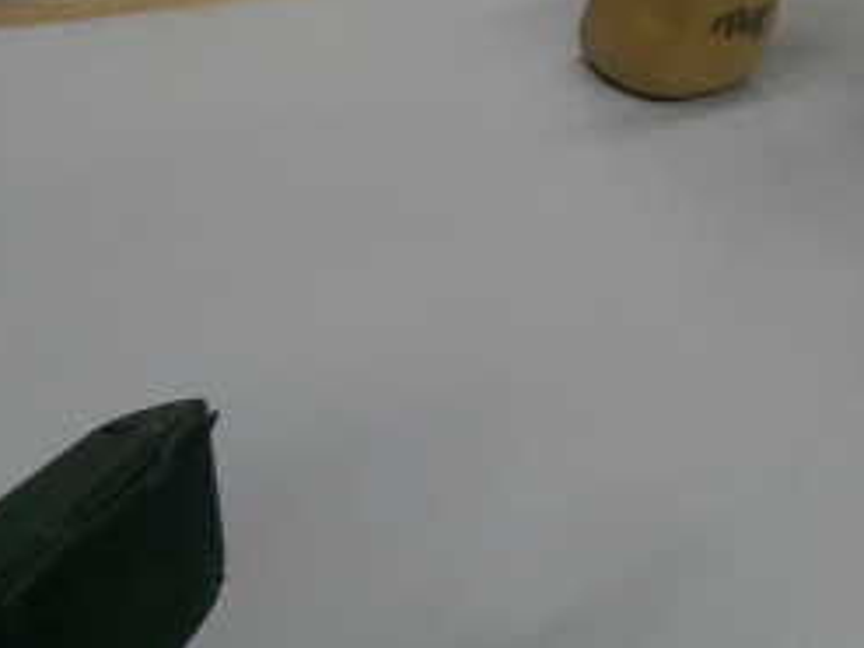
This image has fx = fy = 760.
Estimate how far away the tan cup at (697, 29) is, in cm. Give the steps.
Actual size ~ 8.0 cm
Endpoints: (582, 29), (771, 29)
Apparent size = 771 - 582 = 189 px
Distance from the camera = focal length * actual size / apparent size = 760 * 8.0 / 189 = 32.2 cm
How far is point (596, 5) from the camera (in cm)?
32.5
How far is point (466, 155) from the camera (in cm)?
28.0
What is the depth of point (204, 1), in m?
0.364
